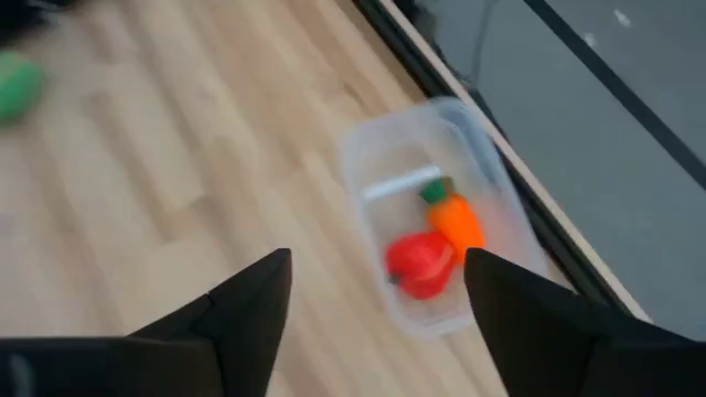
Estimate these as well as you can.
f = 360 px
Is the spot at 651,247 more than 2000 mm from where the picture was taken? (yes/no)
no

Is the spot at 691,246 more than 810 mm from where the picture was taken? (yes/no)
yes

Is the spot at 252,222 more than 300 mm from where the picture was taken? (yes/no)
yes

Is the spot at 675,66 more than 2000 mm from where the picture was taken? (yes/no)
no

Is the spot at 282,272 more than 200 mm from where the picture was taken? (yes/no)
no

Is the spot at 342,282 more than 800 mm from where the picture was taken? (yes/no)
no

